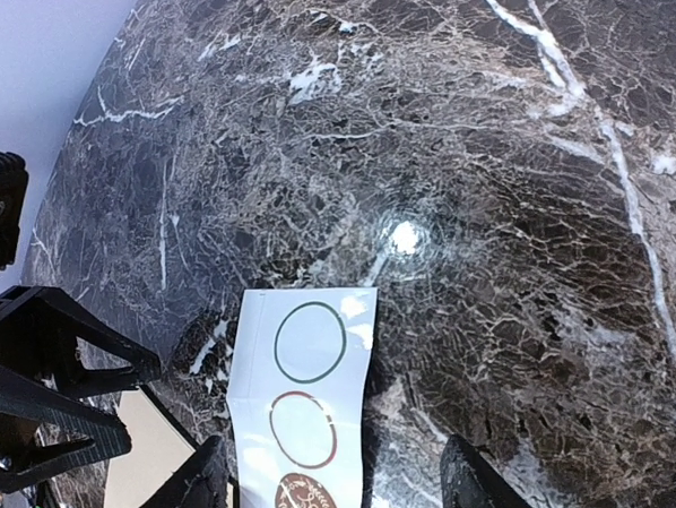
Input: Please estimate how far the point at x=67, y=39 lies from the point at x=152, y=287.
A: 42 cm
B: 23 cm
Output: A: 42 cm
Input: Say whether the point at x=356, y=239 sits closer to the lens than the point at x=68, y=53 does.
A: No
B: Yes
Output: B: Yes
Input: I'd like the distance from the camera to the point at x=23, y=156.
A: 21 cm
B: 39 cm
Output: B: 39 cm
Input: depth of the point at x=67, y=39
A: 10 cm
B: 19 cm
C: 72 cm
D: 37 cm
Output: D: 37 cm
Input: Which of the point at x=520, y=168 and the point at x=88, y=301 is at the greater distance from the camera?
A: the point at x=88, y=301
B: the point at x=520, y=168
Output: A: the point at x=88, y=301
Input: Work out how far the point at x=152, y=287 is from the camera's viewpoint.
A: 11 cm
B: 22 cm
C: 5 cm
Output: B: 22 cm
Input: What's the 3D distance the point at x=23, y=156 to the point at x=88, y=301?
A: 30 cm
B: 16 cm
Output: A: 30 cm
